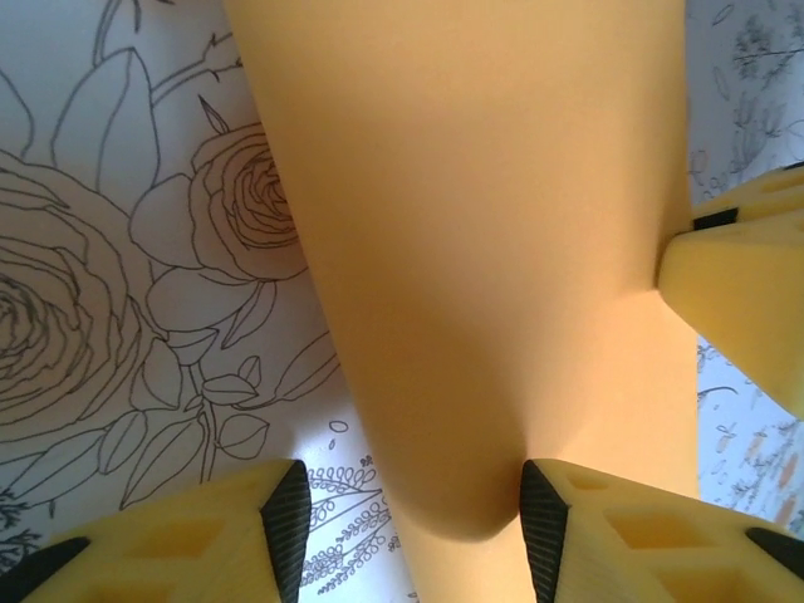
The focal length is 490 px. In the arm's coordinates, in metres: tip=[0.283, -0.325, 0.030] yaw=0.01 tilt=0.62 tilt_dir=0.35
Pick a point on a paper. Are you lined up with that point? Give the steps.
Paper: at (52, 40)
Going straight down, the gripper lands at: (415, 481)
Error right in the picture ~ -0.045 m
Error up in the picture ~ 0.074 m
Picture right, in the arm's axes = (cos(yaw), sin(yaw)) = (cos(0.01), sin(0.01)) = (1.000, 0.010)
Picture up, in the arm's axes = (-sin(yaw), cos(yaw)) = (-0.010, 1.000)
Move = error right * picture right + error up * picture up = -0.045 * (1.000, 0.010) + 0.074 * (-0.010, 1.000) = (-0.046, 0.074) m
New position = tip + move = (0.283, -0.325) + (-0.046, 0.074) = (0.237, -0.251) m
Distance to move = sqrt((-0.046)**2 + 0.074**2) = 0.087 m
Lined up (within 0.02 m)? 0.087 >= 0.02, so no
